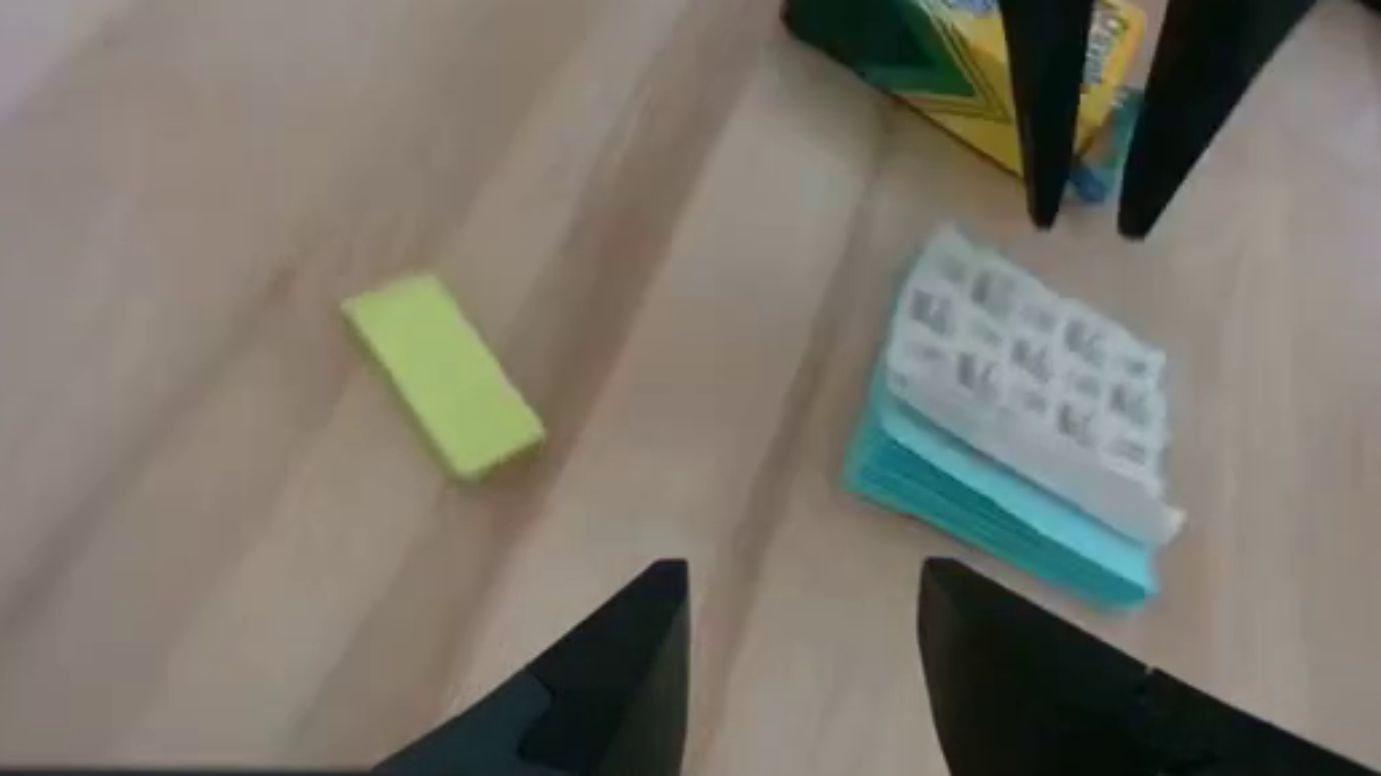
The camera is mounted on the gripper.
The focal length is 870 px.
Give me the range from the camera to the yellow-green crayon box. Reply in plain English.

The yellow-green crayon box appears at a camera distance of 24.6 cm.

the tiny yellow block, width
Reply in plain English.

Side to side, the width of the tiny yellow block is about 2.1 cm.

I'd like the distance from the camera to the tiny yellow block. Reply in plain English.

In this image, the depth of the tiny yellow block is roughly 17.7 cm.

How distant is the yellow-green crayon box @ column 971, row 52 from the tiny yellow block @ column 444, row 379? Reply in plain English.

From the tiny yellow block to the yellow-green crayon box it is 17.4 cm.

